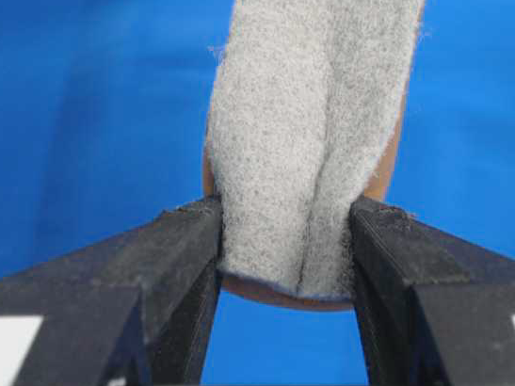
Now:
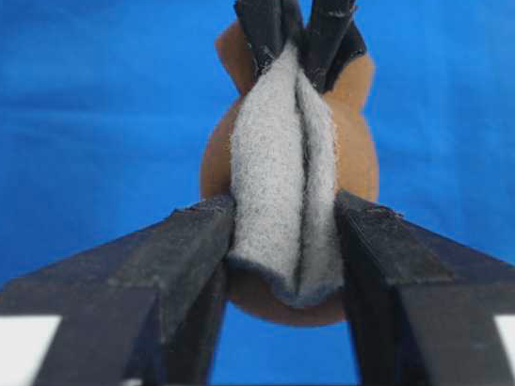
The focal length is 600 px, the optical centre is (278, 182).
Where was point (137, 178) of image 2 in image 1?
hidden
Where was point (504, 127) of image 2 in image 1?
out of view
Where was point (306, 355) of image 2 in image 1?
hidden
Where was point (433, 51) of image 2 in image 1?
out of view
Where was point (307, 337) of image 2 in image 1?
hidden
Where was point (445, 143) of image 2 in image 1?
out of view
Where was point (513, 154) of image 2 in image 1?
out of view
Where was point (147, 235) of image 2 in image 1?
on the gripper
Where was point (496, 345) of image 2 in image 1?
on the gripper
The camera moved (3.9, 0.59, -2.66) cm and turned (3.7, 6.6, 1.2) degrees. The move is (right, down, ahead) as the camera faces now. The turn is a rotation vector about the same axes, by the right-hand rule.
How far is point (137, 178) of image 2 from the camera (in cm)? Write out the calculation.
Match in image 1: hidden, so can't triangulate
Depth by eye ≈ 34.1 cm
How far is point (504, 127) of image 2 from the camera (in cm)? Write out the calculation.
Match in image 1: out of view, so can't triangulate
Depth by eye ≈ 35.1 cm
